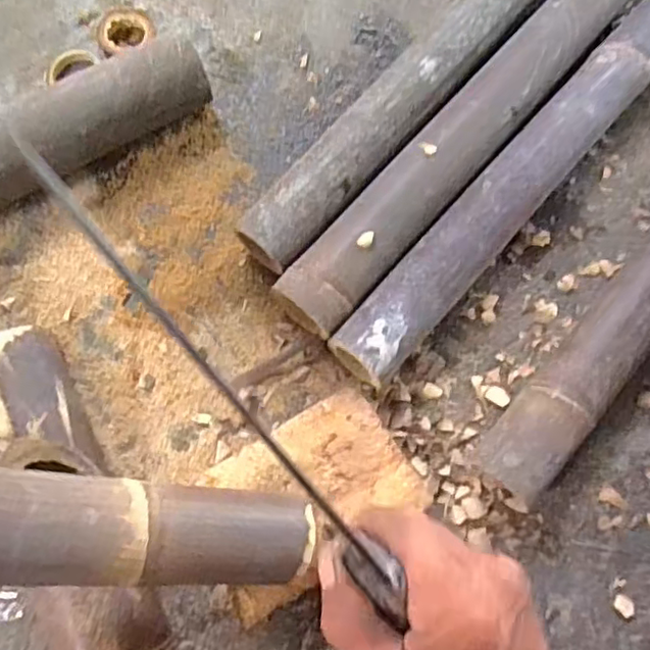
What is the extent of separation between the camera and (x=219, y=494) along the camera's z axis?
42.1cm

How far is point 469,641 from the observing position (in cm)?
25.6

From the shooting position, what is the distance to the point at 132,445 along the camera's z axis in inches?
21.40

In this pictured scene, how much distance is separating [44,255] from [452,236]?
374 mm

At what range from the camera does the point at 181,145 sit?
61.3 centimetres

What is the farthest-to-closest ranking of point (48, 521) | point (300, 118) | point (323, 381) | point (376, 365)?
point (300, 118) → point (323, 381) → point (376, 365) → point (48, 521)

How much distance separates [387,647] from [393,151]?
16.52 inches

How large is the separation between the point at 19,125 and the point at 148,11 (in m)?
0.216

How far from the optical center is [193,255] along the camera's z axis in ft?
1.919

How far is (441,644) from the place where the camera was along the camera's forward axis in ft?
0.852

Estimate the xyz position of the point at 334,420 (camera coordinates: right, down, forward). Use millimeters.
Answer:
(7, 77, 512)

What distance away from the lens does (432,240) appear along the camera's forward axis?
54.0cm

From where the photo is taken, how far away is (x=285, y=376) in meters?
0.557

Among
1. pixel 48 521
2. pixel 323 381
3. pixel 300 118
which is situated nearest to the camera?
pixel 48 521

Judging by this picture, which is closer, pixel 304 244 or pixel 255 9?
pixel 304 244

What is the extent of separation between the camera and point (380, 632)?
0.276 meters

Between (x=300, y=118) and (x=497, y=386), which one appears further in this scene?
(x=300, y=118)

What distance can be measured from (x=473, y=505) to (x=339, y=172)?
0.303 m

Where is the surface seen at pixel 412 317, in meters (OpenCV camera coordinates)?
(0.071, -0.006, 0.512)

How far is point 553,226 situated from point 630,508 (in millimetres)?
257

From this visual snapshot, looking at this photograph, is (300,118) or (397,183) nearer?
(397,183)

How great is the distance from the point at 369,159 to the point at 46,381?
330 mm

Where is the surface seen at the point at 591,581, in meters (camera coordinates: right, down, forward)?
(0.214, 0.206, 0.520)
